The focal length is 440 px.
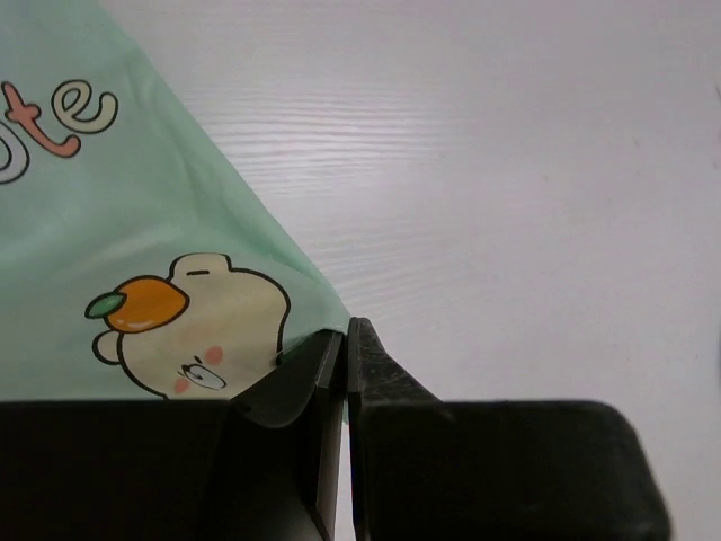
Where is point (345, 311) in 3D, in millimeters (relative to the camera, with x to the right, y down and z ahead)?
(-9, 17, 220)

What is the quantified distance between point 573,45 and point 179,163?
24.3 centimetres

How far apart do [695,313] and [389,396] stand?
14.74 inches

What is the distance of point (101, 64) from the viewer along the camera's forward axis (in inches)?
6.61

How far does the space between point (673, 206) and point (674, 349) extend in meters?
0.112

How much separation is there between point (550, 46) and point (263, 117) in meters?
0.181

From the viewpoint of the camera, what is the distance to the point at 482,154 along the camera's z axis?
25.0 centimetres

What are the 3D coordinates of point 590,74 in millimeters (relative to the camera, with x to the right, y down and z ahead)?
(144, -128, 276)

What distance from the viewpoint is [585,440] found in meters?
0.032

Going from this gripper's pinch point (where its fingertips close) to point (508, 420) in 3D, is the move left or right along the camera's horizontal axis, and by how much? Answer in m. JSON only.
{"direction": "right", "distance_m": 0.017}

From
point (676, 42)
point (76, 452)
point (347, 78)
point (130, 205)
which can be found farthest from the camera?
point (676, 42)

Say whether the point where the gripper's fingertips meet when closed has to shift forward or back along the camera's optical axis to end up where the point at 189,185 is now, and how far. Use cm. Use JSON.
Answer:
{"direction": "forward", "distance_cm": 3.0}

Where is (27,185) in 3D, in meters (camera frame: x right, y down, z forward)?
(-0.122, -0.033, 0.159)

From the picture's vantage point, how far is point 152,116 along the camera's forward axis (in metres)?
0.175

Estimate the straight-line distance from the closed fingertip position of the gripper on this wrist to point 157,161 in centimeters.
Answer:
10.1

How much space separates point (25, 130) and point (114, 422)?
6.85 inches

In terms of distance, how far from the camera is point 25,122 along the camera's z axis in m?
0.157

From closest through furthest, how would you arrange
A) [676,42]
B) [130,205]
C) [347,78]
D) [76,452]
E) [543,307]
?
[76,452] < [130,205] < [347,78] < [543,307] < [676,42]

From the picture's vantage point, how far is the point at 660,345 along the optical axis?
335 mm

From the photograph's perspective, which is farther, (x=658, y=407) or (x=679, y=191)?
(x=658, y=407)

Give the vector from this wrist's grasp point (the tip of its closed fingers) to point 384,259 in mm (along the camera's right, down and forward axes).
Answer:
(17, -25, 83)

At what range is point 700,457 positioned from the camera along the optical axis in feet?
1.235

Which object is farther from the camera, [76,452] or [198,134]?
[198,134]

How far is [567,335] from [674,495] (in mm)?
206

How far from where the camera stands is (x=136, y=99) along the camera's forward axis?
173mm

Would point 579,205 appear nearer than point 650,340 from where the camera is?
Yes

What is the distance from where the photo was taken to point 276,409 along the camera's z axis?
7.2 cm
